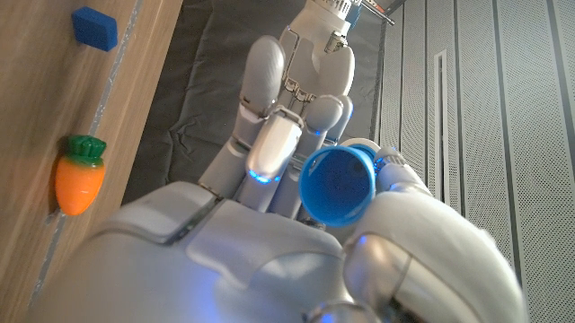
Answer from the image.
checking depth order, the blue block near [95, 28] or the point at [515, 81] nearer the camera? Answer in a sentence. Looking at the blue block near [95, 28] and the point at [515, 81], the camera sits closer to the blue block near [95, 28].
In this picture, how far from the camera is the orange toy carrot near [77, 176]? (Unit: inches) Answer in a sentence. The distance between the camera and the orange toy carrot near [77, 176] comes out to 8.5 inches.
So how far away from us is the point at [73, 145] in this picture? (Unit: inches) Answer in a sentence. From the viewpoint of this photo, the point at [73, 145] is 8.7 inches away.
